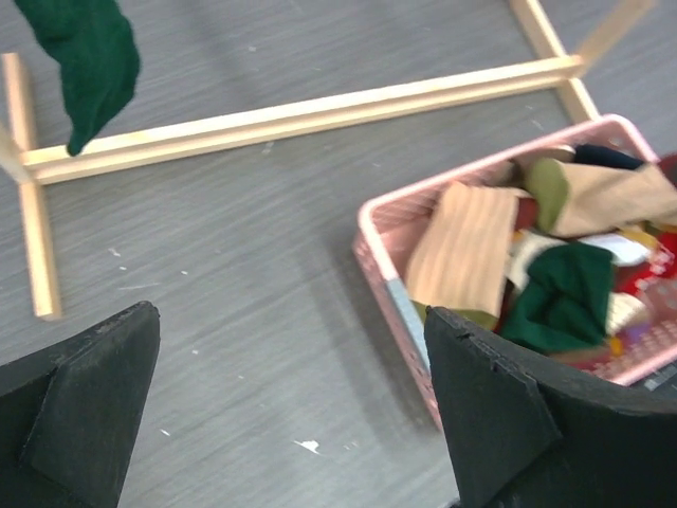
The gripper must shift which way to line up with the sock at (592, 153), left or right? right
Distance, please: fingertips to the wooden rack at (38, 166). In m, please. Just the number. 0.347
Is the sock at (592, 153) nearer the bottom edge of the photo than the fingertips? no
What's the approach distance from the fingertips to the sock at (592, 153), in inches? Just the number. 10.7
